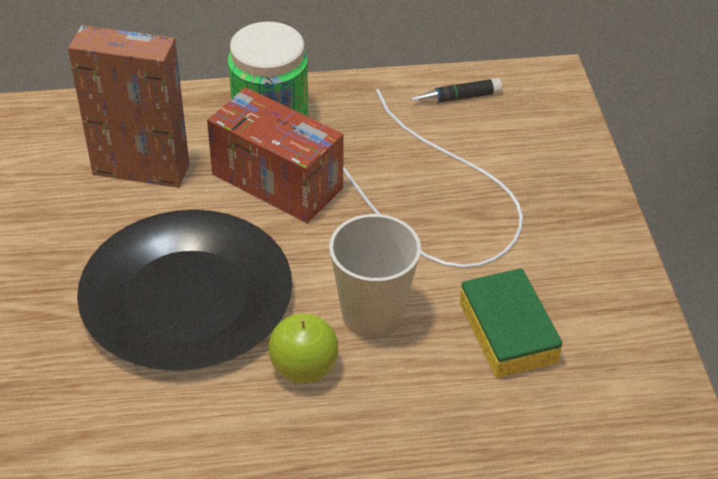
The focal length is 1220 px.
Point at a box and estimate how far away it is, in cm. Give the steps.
Pixel: (131, 105)
Endpoints: (80, 112), (182, 100)
Size in the image = √((182 - 80)² + (112 - 100)²) = 103 px
Actual size ≈ 9.9 cm
Depth = focal length · actual size / size in the image = 1220 · 9.9 / 103 = 117.3 cm
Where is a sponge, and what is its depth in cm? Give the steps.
Pixel: (510, 322)
Endpoints: (488, 275), (533, 369)
Size in the image = √((533 - 488)² + (369 - 275)²) = 104 px
Actual size ≈ 9.8 cm
Depth = focal length · actual size / size in the image = 1220 · 9.8 / 104 = 115.0 cm
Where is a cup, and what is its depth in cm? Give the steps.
Pixel: (374, 258)
Endpoints: (368, 214), (391, 333)
Size in the image = √((391 - 368)² + (333 - 214)²) = 121 px
Actual size ≈ 11.0 cm
Depth = focal length · actual size / size in the image = 1220 · 11.0 / 121 = 110.9 cm
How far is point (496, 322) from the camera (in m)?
1.082
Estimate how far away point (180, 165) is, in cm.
122.6
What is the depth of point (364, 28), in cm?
285.6
